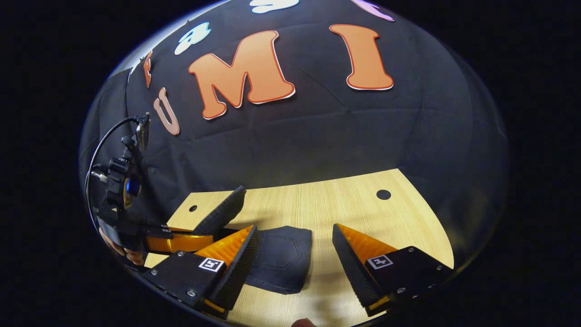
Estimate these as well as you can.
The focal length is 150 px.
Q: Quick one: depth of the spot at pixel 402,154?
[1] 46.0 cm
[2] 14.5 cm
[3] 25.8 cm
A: [1]
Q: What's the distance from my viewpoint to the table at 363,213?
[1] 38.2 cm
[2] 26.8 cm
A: [1]
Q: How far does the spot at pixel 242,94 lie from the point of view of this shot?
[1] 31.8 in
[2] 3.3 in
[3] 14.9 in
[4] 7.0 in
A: [3]
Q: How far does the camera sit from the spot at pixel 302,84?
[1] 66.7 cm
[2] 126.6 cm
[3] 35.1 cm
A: [3]
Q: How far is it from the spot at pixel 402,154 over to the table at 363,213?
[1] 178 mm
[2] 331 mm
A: [2]
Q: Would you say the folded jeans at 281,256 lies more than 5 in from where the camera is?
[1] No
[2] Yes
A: [2]
